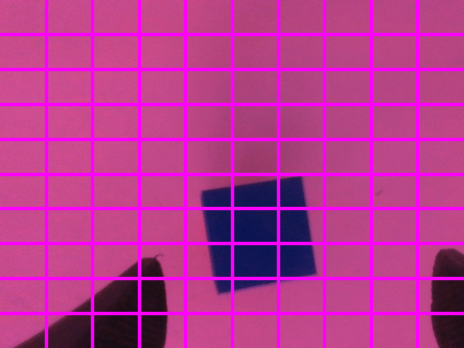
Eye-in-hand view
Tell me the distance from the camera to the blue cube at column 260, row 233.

approximately 8.3 inches

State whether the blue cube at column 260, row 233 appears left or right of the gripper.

left

